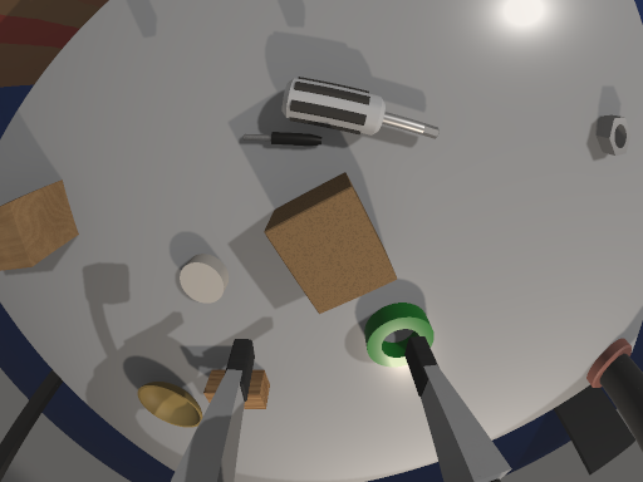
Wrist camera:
Operator: Give me the depth of the nut seen at (607, 134).
1) 6 inches 2) 3 inches 3) 11 inches 4) 2 inches
Robot: 1
Operator: In terms of depth, which comes first from the camera: the block seen at (255, 390) or the screwdriver seen at (344, 108)?
1) the screwdriver 2) the block
Robot: 1
Operator: Depth estimate for the box seen at (330, 245), please.
1) 6 inches 2) 2 inches 3) 1 inch 4) 3 inches
Robot: 1
Operator: what is the distance from camera to the bowl seen at (170, 403) minus the distance to the plug seen at (286, 138)
1) 5 inches 2) 3 inches
Robot: 1
Operator: Find the distance between the block seen at (255, 390) and the cap seen at (204, 278).
1) 4 inches 2) 20 inches 3) 9 inches 4) 41 inches
Robot: 1
Operator: how far away is the spot at (531, 250) from the camera in this shot
1) 28 inches 2) 8 inches 3) 5 inches 4) 15 inches
Robot: 2
Operator: Depth check: which is nearer the camera, the cap seen at (204, 278) or the spot at (426, 43)?
1) the spot at (426, 43) 2) the cap seen at (204, 278)
Robot: 1
